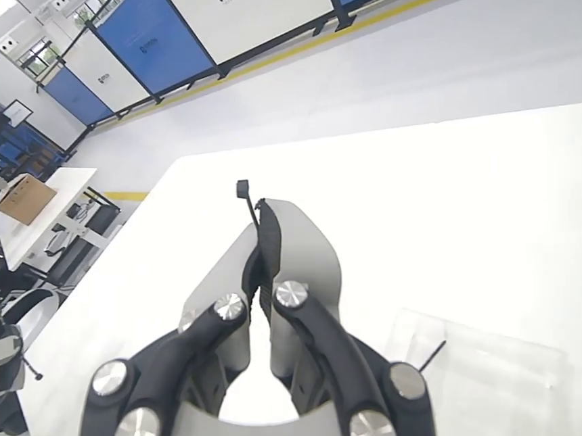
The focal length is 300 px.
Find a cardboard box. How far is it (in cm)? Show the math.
Pixel: (25, 197)
Endpoints: (11, 218), (36, 179)
Size in pixels = sqrt((36 - 11)^2 + (218 - 179)^2) = 46 px
Real size: about 24.5 cm
Depth = focal length * real size / size in pixels = 300 * 24.5 / 46 = 159.8 cm
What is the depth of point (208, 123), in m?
2.433
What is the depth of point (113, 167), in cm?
315.2
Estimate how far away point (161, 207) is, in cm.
65.3
